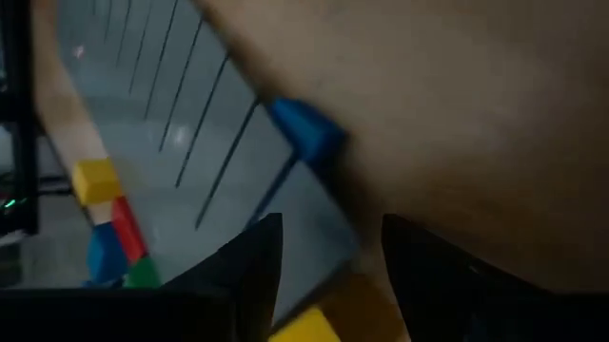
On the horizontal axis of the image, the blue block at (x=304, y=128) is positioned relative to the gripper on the left.
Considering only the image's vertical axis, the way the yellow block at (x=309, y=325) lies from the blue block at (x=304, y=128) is down.
